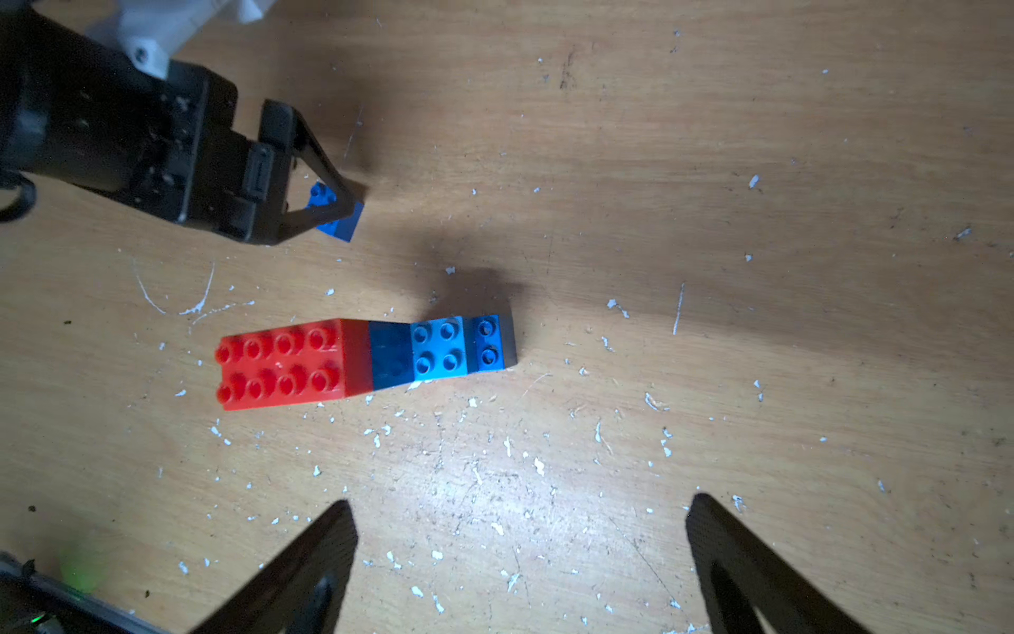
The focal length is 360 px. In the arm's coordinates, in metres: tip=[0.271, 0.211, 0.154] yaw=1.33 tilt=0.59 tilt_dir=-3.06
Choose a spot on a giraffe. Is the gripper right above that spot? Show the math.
Giraffe: pixel (362, 357)
Going straight down, the gripper lands at: (560, 418)
Gap right in the image ≈ -0.079 m
Gap up in the image ≈ 0.038 m
Image right, in the arm's axes = (cos(yaw), sin(yaw)) = (cos(1.33), sin(1.33)) = (0.238, 0.971)
Image up, in the arm's axes = (-sin(yaw), cos(yaw)) = (-0.971, 0.238)
Move = gap right × image right + gap up × image up = -0.079 × (0.238, 0.971) + 0.038 × (-0.971, 0.238) = (-0.056, -0.068) m
Goal = tip + move = (0.271, 0.211) + (-0.056, -0.068) = (0.215, 0.143) m
Distance to move = √((-0.056)² + (-0.068)²) = 0.088 m
Lined up (within 0.02 m)? 0.088 ≥ 0.02, so no
